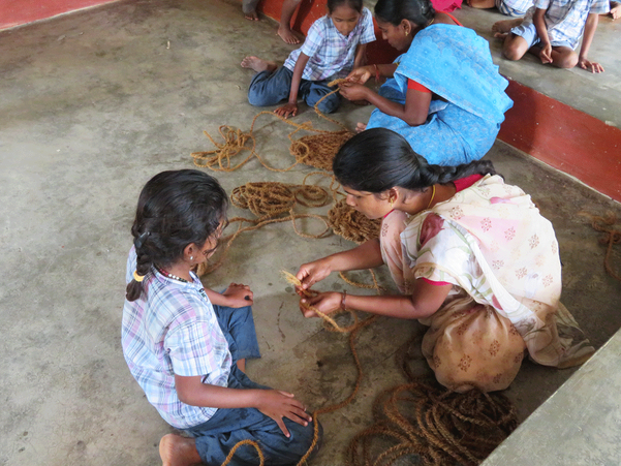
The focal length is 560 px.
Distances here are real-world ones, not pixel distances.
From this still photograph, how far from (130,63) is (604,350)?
3.55 m

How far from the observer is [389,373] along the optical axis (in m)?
2.20

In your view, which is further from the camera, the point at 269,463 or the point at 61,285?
the point at 61,285

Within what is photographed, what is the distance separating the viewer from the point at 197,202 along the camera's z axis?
1.48 meters

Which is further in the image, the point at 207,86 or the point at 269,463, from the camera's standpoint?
the point at 207,86

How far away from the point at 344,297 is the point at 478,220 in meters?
0.51

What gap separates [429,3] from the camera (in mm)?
2830

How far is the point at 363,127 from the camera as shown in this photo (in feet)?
11.0

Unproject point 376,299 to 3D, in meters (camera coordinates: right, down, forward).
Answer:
(0.23, 0.23, 1.95)

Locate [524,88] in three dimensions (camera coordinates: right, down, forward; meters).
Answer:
(1.24, -0.84, 3.28)

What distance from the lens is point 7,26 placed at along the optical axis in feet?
14.2

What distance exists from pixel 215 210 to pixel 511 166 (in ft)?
7.64

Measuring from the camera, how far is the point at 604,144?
3.05 meters

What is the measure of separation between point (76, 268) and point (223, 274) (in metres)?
0.66

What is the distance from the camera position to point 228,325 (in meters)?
2.12

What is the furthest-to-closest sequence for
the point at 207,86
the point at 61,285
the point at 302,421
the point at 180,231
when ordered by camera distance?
the point at 207,86, the point at 61,285, the point at 302,421, the point at 180,231

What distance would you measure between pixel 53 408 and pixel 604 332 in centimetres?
219

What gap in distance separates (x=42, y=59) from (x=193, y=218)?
3.25 m

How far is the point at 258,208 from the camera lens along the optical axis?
289 cm

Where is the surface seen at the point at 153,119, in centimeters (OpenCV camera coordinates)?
(-99, -72, 351)

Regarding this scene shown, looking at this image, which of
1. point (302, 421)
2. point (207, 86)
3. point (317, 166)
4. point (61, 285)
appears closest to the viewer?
point (302, 421)

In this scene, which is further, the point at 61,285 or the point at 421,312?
the point at 61,285

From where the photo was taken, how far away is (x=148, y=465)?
6.09 feet
